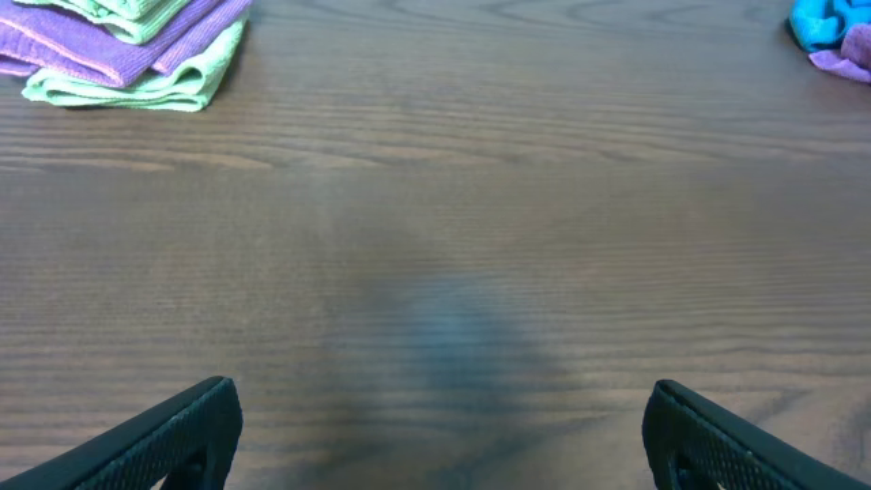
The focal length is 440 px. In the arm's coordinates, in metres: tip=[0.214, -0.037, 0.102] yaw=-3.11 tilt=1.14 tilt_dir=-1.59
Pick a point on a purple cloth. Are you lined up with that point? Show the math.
Purple cloth: pixel (49, 40)
Spot straight below the gripper: below the picture
Offset right in the picture ≈ -0.244 m
Offset up in the picture ≈ 0.245 m
Picture right, in the arm's axes = (cos(yaw), sin(yaw)) = (cos(-3.11), sin(-3.11)) = (-1.000, -0.032)
Picture up, in the arm's axes = (-sin(yaw), cos(yaw)) = (0.032, -1.000)
Move = offset right * picture right + offset up * picture up = -0.244 * (-1.000, -0.032) + 0.245 * (0.032, -1.000) = (0.252, -0.237) m
Target = tip + move = (0.214, -0.037) + (0.252, -0.237) = (0.466, -0.274) m
Length of the move = sqrt(0.252^2 + (-0.237)^2) = 0.346 m
Lined up (within 0.02 m)? 0.346 >= 0.02, so no
